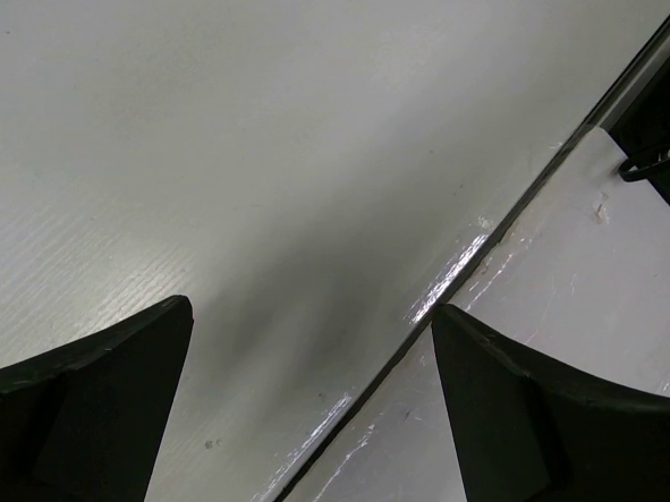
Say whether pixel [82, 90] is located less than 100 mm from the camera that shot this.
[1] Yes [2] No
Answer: [2] No
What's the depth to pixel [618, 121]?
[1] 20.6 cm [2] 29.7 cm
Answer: [2] 29.7 cm
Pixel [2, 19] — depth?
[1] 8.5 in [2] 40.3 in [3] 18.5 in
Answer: [1] 8.5 in
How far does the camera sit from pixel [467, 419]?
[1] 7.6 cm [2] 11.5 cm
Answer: [2] 11.5 cm
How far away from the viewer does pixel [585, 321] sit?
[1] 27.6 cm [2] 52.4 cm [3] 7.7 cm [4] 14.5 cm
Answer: [1] 27.6 cm
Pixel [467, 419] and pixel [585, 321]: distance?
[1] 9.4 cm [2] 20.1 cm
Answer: [2] 20.1 cm
